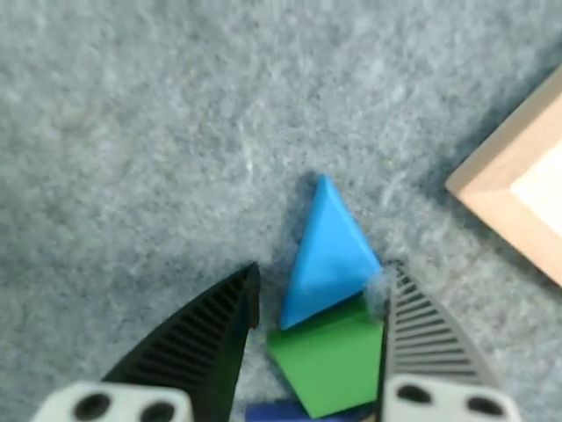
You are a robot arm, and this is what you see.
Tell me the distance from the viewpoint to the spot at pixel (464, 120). Around 99 mm.
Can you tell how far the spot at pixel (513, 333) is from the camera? 129 mm or so.
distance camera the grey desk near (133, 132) Roughly 101 mm.
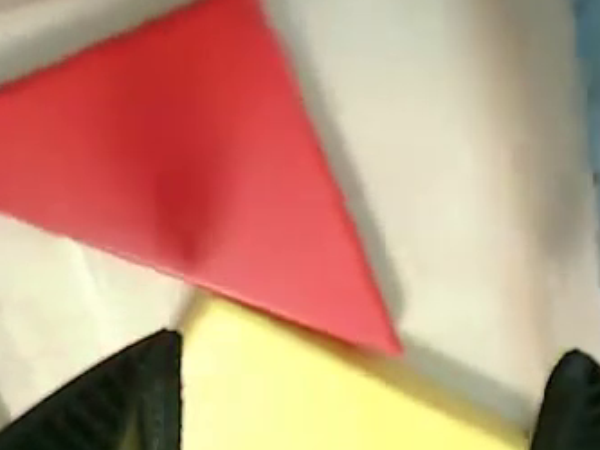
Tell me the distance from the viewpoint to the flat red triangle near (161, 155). Around 126 mm.
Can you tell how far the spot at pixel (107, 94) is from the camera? 122 mm or so.
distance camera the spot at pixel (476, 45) Roughly 130 mm.
